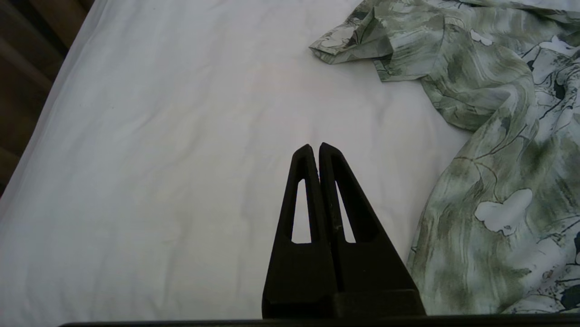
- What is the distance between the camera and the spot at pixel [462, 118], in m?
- 0.29 m.
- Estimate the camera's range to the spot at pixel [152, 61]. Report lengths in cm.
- 36 cm.
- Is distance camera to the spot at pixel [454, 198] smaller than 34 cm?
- Yes.
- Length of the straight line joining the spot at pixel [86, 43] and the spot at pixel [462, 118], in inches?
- 19 in.
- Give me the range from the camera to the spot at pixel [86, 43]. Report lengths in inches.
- 15 in.
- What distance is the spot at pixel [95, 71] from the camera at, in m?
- 0.35 m.
